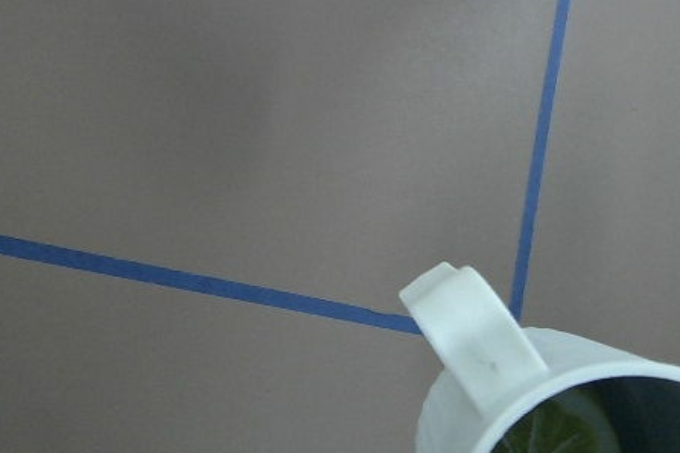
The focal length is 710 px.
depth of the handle 0.186 m
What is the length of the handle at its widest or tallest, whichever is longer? 0.039 m
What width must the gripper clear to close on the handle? 0.022 m
